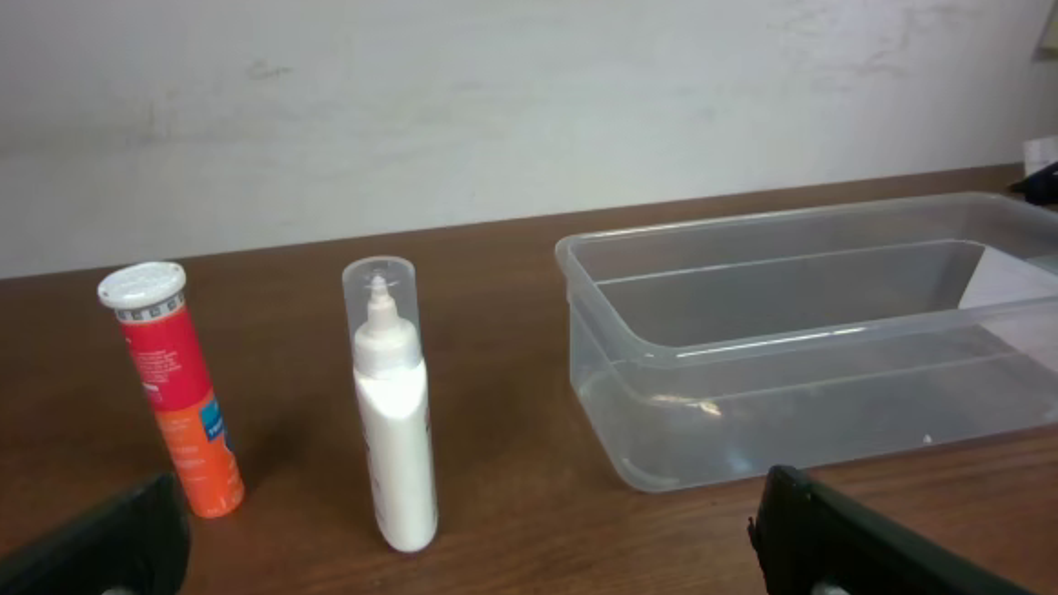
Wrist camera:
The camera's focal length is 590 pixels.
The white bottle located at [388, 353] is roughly 3 centimeters across.
